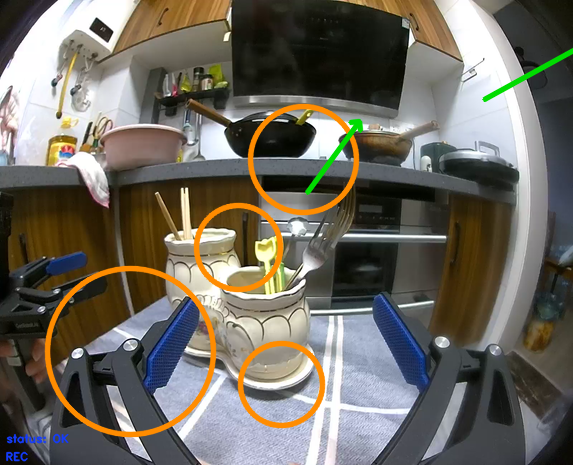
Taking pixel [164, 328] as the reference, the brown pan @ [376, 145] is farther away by 25.3 in.
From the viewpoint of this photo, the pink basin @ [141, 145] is 18.8 in away.
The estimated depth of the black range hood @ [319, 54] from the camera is 31.0 in.
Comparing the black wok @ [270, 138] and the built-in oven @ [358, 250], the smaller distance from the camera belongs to the built-in oven.
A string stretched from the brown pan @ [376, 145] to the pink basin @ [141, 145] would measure 30.6 in.
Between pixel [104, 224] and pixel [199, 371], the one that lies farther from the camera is pixel [104, 224].
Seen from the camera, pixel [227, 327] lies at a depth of 7.0 in.
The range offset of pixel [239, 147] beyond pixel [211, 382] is 21.7 in.
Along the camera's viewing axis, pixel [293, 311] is 7.1 in out.
